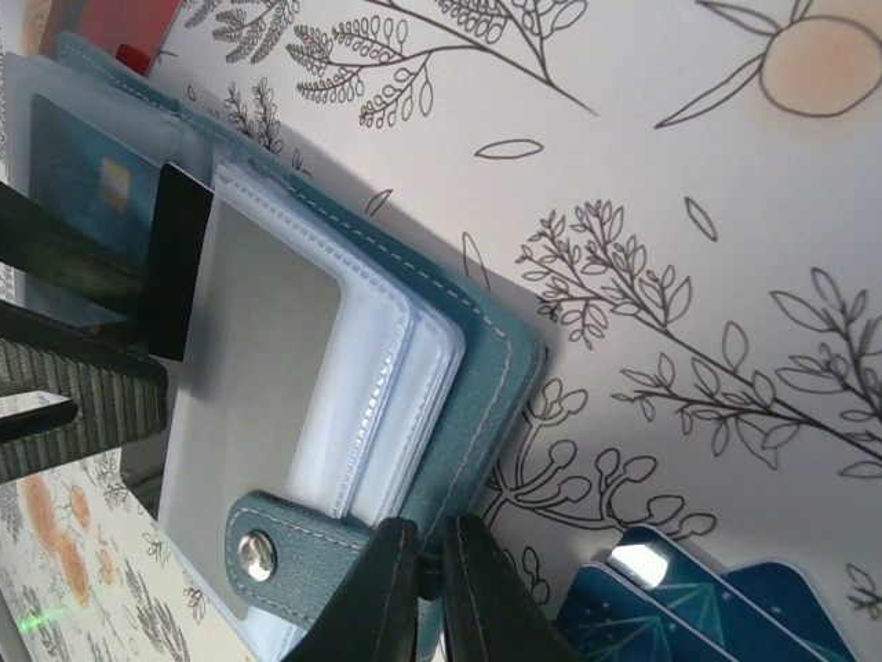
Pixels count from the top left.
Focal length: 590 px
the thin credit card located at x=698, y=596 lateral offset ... 3.2 centimeters right.
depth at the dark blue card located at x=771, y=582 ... 6.8 centimeters.
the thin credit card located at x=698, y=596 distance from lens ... 7.3 centimeters.
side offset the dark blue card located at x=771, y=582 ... 3.8 centimeters right.
